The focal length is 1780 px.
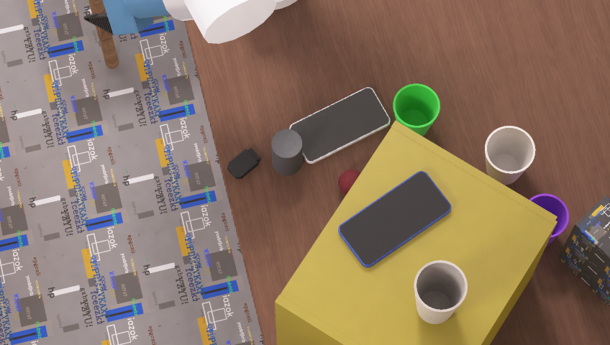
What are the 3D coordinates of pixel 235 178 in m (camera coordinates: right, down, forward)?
(-0.102, 0.009, 2.624)

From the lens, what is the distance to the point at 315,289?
7.477 ft

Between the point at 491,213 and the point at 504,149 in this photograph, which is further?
the point at 504,149

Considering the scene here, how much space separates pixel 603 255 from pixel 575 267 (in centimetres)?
13.1

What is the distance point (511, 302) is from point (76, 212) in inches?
54.14

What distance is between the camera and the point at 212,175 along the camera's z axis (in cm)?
360.6

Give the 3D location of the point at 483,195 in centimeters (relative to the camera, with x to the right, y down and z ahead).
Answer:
(23.2, 3.0, 232.0)

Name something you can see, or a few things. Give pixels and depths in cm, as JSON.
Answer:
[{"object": "phone", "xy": [341, 124], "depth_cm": 264.5}]

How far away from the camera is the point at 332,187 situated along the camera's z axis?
2.622 metres

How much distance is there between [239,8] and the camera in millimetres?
2331

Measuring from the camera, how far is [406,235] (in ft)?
7.525

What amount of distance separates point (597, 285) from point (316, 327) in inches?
19.29

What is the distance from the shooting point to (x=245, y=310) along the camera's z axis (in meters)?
3.517

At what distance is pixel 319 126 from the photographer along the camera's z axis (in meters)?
2.643

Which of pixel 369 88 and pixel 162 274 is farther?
pixel 162 274

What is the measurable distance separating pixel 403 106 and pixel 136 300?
1.068m

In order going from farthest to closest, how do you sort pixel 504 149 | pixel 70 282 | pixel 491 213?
1. pixel 70 282
2. pixel 504 149
3. pixel 491 213

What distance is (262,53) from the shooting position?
268.9cm
